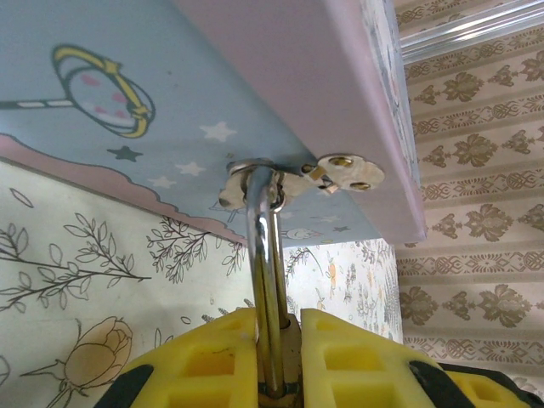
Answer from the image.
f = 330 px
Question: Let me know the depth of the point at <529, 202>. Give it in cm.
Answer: Somewhere near 56.1 cm.

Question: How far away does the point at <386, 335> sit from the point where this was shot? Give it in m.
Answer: It's 0.422 m away.

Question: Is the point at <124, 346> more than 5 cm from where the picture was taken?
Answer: Yes

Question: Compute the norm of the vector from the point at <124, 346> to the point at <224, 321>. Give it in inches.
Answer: Around 1.3 in.

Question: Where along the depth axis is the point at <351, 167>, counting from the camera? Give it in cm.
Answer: 6.5 cm, roughly.

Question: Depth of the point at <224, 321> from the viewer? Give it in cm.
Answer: About 8.2 cm from the camera.

